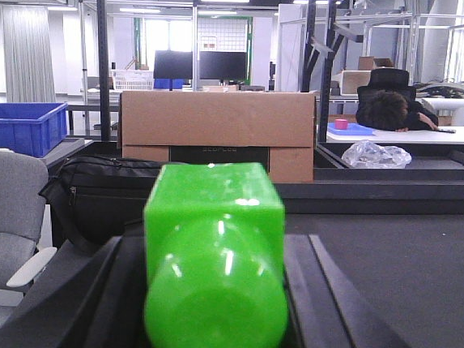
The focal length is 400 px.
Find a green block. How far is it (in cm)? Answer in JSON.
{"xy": [214, 207], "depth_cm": 8.8}
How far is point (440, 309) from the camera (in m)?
0.590
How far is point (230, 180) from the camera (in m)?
0.100
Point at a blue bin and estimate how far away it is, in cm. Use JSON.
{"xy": [11, 126], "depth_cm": 142.0}
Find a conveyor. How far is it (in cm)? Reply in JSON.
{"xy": [395, 272], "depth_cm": 69.0}
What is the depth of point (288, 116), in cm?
92.7
